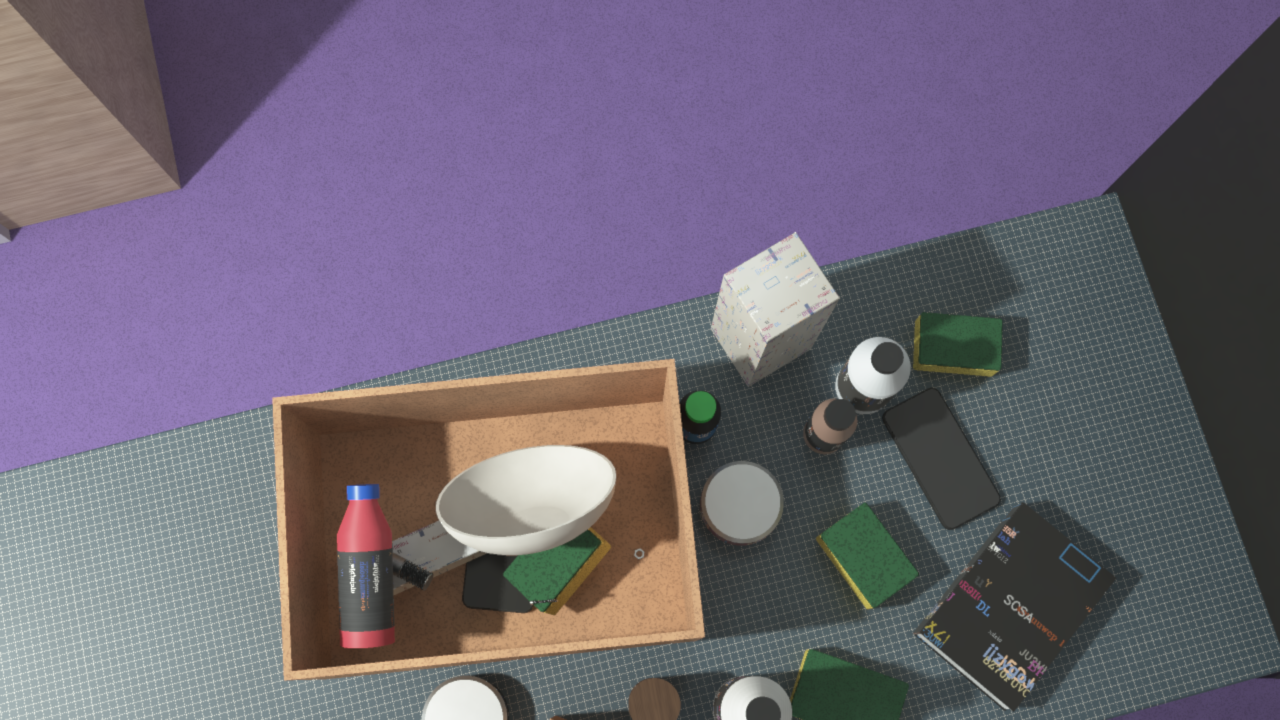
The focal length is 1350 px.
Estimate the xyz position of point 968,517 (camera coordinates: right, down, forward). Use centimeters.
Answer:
(34.4, 16.5, 140.7)

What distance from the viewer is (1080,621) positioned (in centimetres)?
135.9

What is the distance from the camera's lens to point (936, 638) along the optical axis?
1354 millimetres

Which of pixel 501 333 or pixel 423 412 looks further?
pixel 501 333

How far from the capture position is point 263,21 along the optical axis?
94.64 inches

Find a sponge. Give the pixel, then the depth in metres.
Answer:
[867, 556], 1.366 metres

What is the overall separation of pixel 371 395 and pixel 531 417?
0.217 meters

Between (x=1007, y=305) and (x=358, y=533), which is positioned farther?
(x=1007, y=305)

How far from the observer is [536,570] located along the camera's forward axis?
4.409 feet

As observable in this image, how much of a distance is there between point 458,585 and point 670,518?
23.0 cm

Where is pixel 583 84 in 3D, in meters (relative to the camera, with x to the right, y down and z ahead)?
(-0.100, -0.488, 2.382)

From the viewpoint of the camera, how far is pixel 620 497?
4.639ft

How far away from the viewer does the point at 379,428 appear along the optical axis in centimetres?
142.5

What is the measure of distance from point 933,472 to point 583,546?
0.381 meters

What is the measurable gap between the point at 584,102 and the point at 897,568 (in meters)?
1.262

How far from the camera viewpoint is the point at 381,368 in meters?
2.263

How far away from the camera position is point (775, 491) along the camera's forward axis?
1.385 m
